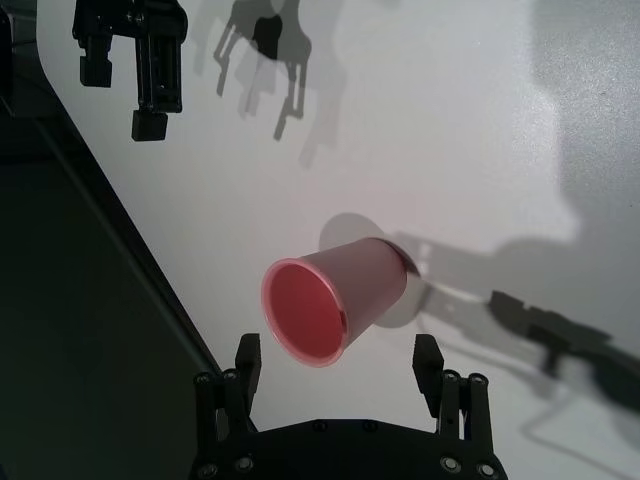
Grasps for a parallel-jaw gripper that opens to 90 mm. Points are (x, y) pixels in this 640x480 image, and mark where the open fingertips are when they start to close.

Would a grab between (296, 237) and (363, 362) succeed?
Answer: Yes

